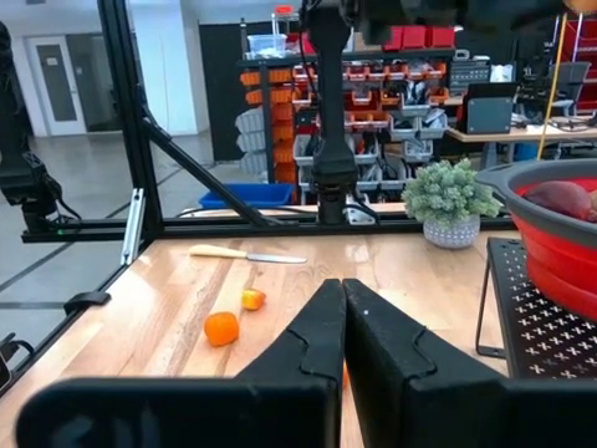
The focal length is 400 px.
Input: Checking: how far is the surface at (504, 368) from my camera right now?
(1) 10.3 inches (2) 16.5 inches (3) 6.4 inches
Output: 2
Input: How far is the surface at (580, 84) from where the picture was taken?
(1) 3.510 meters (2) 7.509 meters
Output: 1
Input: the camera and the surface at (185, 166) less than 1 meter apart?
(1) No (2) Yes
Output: 2
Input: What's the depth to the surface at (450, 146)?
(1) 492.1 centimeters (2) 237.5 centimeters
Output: 2
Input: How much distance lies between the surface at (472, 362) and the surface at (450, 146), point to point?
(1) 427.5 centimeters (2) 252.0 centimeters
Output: 2
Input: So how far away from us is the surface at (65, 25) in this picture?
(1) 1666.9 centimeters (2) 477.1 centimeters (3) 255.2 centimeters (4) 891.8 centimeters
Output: 2
